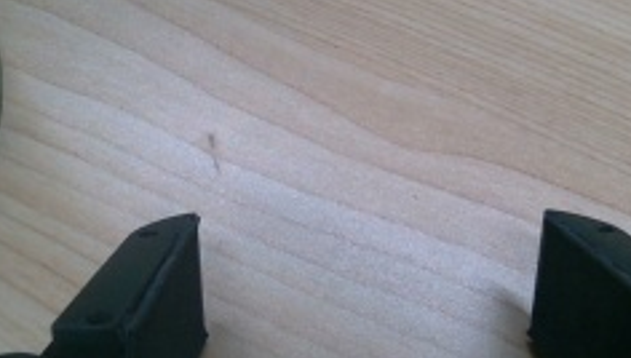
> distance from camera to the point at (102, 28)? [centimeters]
15 centimeters.
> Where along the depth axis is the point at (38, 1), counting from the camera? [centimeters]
16 centimeters.
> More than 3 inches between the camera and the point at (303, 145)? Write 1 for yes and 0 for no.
1
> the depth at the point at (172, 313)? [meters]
0.07 meters.
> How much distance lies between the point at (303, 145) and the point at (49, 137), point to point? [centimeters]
6 centimeters.
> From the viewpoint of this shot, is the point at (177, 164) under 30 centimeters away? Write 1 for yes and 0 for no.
1
